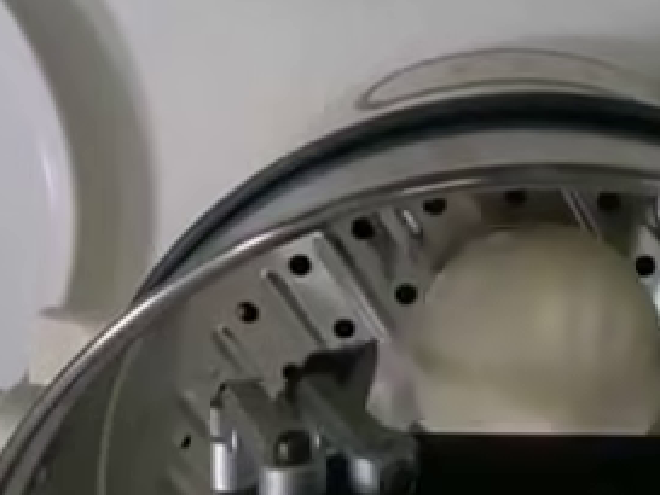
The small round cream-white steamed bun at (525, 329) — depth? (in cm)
22.5 cm
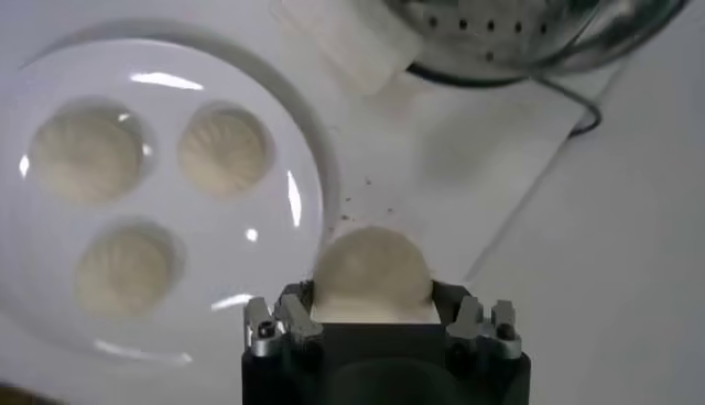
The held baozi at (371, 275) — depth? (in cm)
22.3 cm
